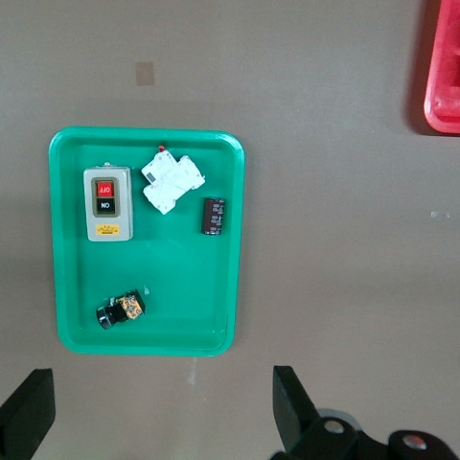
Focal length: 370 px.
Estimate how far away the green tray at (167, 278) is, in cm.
54.4
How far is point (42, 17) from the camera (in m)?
0.478
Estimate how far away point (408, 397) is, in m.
0.619
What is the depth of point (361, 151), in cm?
52.3
